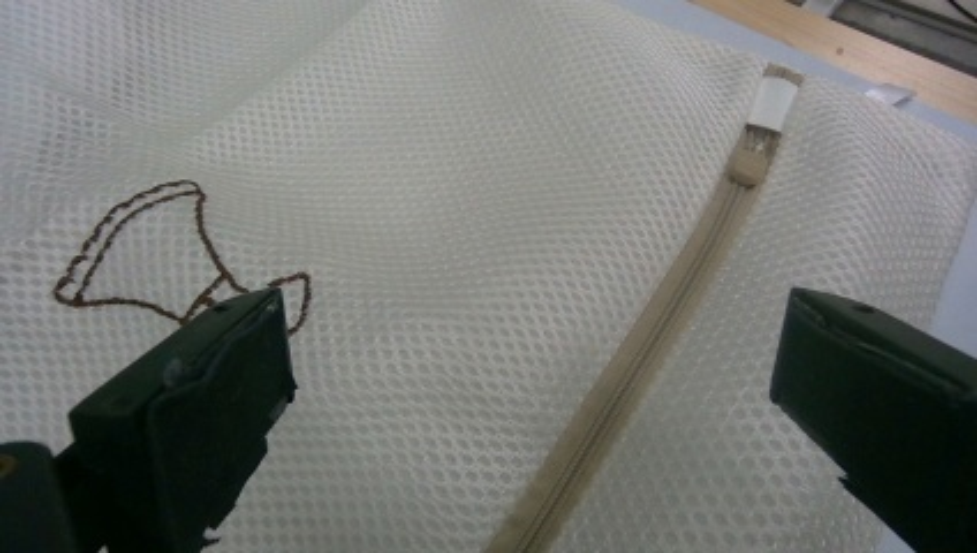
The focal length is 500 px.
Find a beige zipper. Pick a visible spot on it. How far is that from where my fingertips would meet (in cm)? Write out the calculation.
Where the fingertips would meet: pixel (527, 305), depth ~ 11.2 cm
Beige zipper: pixel (531, 526), depth ~ 12.3 cm
Ahead = object depth - fingertip depth = 12.3 - 11.2 = 1.1 cm
Right of the fingertips ~ 0.2 cm
Down from the fingertips ~ 5.5 cm
Total distance = sqrt(ahead**2 + right**2 + down**2) = sqrt(1.1**2 + 0.2**2 + 5.5**2) = 5.6 cm
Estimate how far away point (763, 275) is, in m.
0.156
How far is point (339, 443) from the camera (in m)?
0.132
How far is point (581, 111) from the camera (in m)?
0.187
